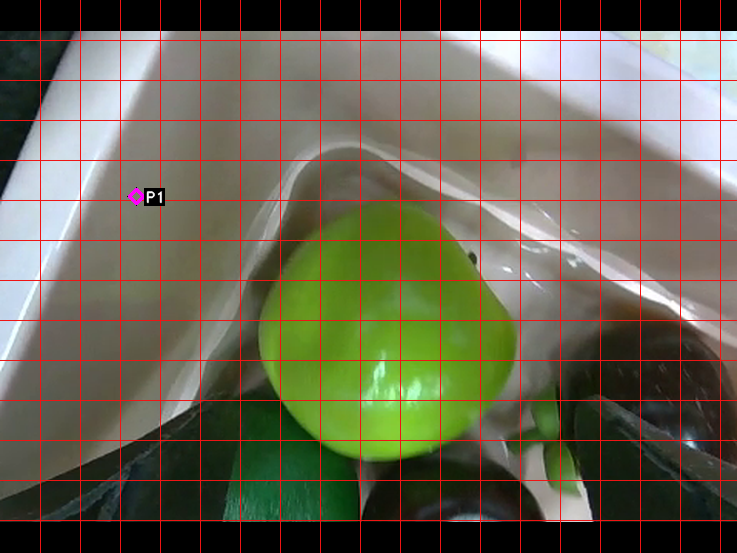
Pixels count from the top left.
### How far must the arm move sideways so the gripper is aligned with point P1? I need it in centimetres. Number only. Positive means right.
-4.6

